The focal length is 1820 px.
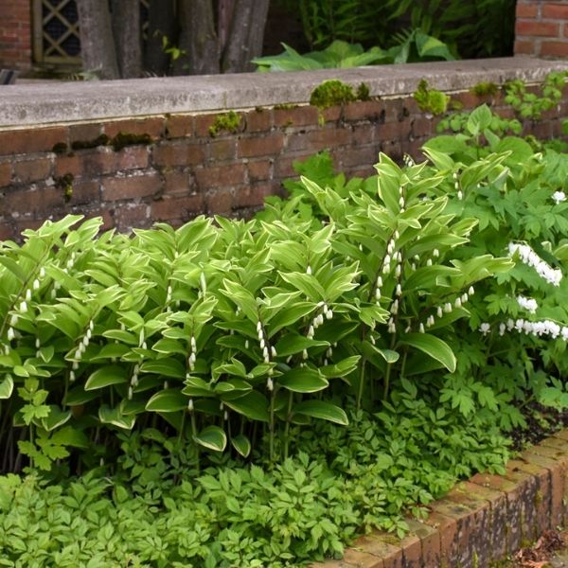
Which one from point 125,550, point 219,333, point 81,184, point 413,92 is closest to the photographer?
point 125,550

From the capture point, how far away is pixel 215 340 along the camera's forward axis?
5698mm

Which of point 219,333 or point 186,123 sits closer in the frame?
point 219,333

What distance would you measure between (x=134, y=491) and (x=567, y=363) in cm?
199

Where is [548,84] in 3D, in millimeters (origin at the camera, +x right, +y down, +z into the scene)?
(1502, -1132, 10324)

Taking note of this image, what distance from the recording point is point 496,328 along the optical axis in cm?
651

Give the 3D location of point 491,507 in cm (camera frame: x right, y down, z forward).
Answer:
(65, 70, 569)

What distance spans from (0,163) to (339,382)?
1535mm

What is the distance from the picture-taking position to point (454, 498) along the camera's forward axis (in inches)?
226

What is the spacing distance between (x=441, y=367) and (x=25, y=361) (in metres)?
1.50

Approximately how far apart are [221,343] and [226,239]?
1262 mm

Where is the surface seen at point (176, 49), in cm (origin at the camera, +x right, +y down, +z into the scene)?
(-63, -137, 1060)

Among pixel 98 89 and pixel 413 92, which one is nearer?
pixel 98 89

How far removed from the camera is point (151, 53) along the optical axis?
11012 millimetres

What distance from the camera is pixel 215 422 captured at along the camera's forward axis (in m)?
5.80

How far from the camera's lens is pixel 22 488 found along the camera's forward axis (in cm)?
509

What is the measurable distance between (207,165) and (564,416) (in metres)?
1.92

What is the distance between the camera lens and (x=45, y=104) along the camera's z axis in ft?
22.5

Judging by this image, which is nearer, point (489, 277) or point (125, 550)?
point (125, 550)

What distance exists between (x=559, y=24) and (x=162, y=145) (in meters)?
4.45

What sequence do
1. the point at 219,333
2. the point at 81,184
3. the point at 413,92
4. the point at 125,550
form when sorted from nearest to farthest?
the point at 125,550
the point at 219,333
the point at 81,184
the point at 413,92

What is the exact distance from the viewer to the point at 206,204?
789 cm

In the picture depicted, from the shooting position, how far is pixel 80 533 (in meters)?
4.85
